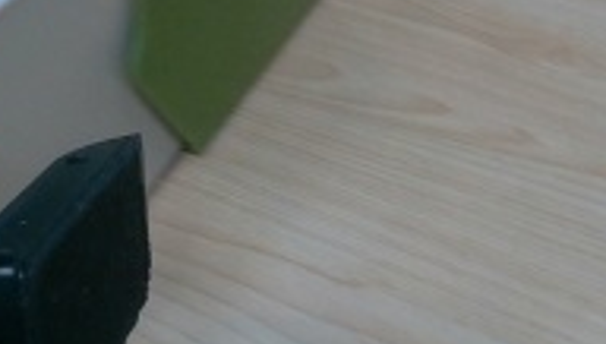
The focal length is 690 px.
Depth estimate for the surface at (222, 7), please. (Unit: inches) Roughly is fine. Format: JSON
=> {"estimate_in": 9}
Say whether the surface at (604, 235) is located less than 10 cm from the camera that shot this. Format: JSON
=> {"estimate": false}
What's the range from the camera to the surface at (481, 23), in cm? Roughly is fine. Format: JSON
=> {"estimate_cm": 33}
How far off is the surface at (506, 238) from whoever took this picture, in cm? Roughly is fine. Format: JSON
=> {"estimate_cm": 25}
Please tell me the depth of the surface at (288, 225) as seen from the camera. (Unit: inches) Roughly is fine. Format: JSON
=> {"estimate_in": 10}
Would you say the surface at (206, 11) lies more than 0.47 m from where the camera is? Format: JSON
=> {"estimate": false}
